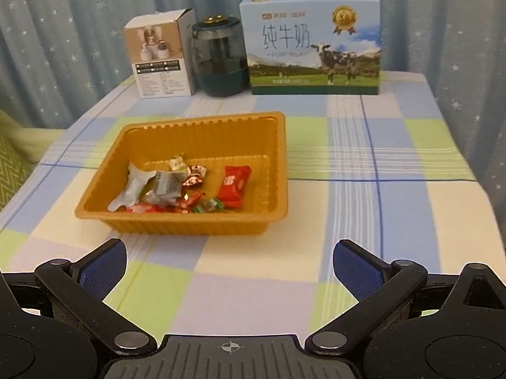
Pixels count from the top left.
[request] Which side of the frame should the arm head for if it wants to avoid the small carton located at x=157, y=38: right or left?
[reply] Right
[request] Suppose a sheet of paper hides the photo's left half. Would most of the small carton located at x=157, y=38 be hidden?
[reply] Yes
